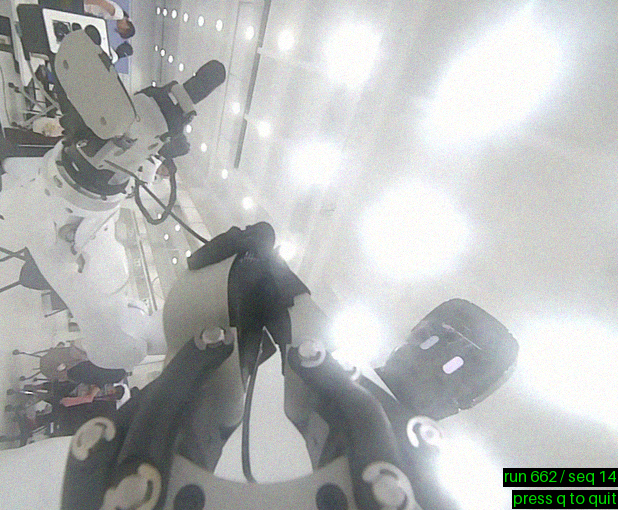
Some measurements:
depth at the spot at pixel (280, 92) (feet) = 17.5
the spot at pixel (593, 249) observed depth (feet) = 9.6
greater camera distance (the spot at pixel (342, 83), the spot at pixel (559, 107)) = spot at pixel (342, 83)
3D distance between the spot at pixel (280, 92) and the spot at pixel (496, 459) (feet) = 17.9
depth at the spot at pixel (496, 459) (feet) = 11.2
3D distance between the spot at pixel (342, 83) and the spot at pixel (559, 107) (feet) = 8.0
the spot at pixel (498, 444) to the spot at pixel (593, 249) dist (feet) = 6.5
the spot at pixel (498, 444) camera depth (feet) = 11.1
